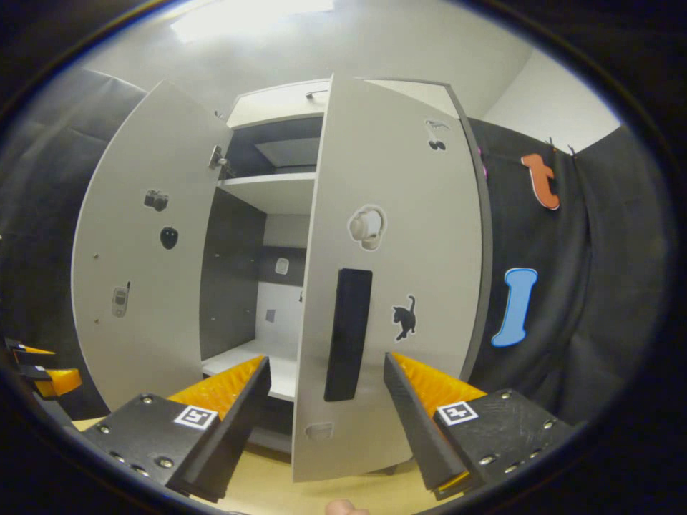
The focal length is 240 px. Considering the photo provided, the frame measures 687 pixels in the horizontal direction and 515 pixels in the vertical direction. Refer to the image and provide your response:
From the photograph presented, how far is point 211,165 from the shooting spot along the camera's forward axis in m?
0.377

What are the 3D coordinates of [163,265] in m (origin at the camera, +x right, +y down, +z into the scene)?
(-0.298, 0.014, 0.295)

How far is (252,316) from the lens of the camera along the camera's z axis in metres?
0.639

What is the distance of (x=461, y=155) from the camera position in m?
0.306

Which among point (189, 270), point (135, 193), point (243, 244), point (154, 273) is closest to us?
point (135, 193)

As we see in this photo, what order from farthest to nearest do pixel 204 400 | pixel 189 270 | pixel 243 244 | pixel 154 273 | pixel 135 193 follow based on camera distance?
pixel 243 244 → pixel 189 270 → pixel 154 273 → pixel 135 193 → pixel 204 400

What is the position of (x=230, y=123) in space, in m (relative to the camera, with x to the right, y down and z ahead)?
(-0.260, -0.368, 0.408)

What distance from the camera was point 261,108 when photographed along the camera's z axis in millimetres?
407

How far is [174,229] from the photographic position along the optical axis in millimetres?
314

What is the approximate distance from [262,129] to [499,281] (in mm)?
849

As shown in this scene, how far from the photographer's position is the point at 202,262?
0.408 metres

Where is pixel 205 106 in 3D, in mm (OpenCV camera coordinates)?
(-266, -350, 297)

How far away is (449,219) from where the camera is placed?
277mm

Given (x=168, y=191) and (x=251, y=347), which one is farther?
(x=251, y=347)

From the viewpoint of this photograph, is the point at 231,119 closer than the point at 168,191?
No

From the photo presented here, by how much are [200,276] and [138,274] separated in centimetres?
16.7

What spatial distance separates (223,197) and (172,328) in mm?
342

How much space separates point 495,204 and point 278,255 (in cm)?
75.0

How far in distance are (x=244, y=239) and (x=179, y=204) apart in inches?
10.14

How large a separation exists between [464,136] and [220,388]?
1.641 ft

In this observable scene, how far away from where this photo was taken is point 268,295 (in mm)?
670

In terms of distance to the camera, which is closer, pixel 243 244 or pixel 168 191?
pixel 168 191

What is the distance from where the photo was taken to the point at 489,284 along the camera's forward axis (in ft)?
1.001
